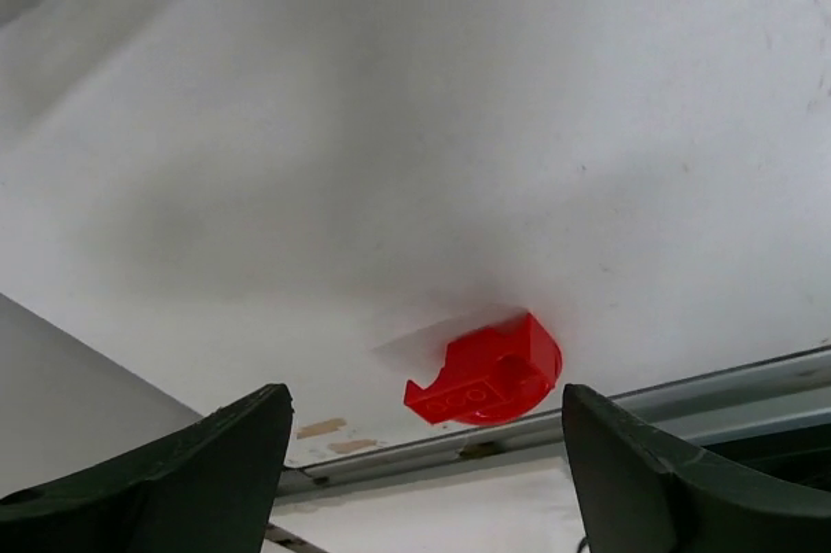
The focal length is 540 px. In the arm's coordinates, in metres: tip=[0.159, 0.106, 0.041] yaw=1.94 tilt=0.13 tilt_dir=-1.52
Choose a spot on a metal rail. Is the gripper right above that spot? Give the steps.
Metal rail: pixel (822, 384)
Going straight down, the gripper lands at: (437, 309)
Gap right in the picture ≈ 0.135 m
Gap up in the picture ≈ -0.031 m
Picture right, in the arm's axes = (cos(yaw), sin(yaw)) = (cos(1.94), sin(1.94)) = (-0.361, 0.933)
Picture up, in the arm's axes = (-sin(yaw), cos(yaw)) = (-0.933, -0.361)
Move = gap right · picture right + gap up · picture up = 0.135 · (-0.361, 0.933) + (-0.031) · (-0.933, -0.361) = (-0.020, 0.137) m
Goal = tip + move = (0.159, 0.106) + (-0.020, 0.137) = (0.139, 0.243) m
Distance to move = √((-0.020)² + 0.137²) = 0.138 m
Lined up (within 0.02 m)? 0.138 ≥ 0.02, so no
